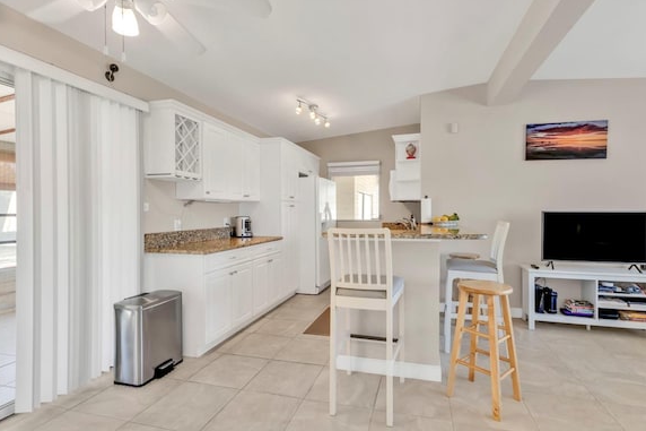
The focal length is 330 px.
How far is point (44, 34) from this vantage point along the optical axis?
2.30 meters

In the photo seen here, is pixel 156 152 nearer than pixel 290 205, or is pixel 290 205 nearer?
pixel 156 152

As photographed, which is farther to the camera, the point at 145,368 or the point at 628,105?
the point at 628,105

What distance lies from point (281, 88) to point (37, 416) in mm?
3355

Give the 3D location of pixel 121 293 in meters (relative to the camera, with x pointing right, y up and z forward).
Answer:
(-1.66, -0.64, 2.74)

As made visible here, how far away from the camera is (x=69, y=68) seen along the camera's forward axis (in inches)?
96.2

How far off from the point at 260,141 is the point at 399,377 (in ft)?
11.3

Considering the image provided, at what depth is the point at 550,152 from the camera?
12.2 feet

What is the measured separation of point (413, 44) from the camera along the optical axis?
285 centimetres

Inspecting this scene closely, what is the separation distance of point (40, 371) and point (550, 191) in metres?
4.94

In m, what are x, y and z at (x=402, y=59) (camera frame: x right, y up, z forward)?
(0.76, 1.48, 3.11)

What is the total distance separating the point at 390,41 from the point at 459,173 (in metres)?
1.92

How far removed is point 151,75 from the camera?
10.2ft

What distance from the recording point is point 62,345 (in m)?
2.30

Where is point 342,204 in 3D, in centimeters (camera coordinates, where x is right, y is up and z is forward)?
(37, 20, 591)

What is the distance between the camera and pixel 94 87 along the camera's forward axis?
247 centimetres

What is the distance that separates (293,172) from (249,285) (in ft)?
6.22

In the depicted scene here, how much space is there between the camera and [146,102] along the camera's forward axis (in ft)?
9.90

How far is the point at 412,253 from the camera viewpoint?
94.2 inches

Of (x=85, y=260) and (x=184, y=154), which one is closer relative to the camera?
(x=85, y=260)

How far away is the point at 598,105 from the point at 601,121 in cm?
19

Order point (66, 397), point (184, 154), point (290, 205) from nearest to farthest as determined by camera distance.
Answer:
1. point (66, 397)
2. point (184, 154)
3. point (290, 205)

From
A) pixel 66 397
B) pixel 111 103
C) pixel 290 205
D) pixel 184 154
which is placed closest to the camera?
pixel 66 397
